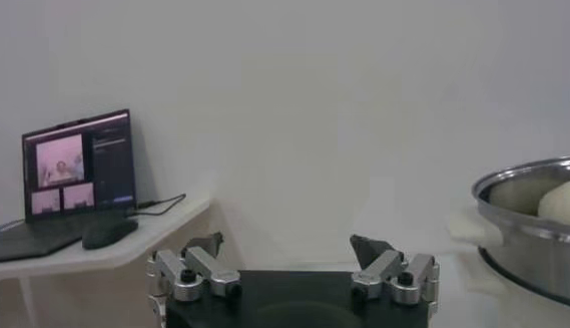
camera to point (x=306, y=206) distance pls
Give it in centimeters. 76.5 cm
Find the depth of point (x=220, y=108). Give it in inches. 31.1 in
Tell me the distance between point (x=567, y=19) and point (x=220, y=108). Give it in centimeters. 71.1 cm
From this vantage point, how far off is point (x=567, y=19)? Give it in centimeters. 62.8 cm
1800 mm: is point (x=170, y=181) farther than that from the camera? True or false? false
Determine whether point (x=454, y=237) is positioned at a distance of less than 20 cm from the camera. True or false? false
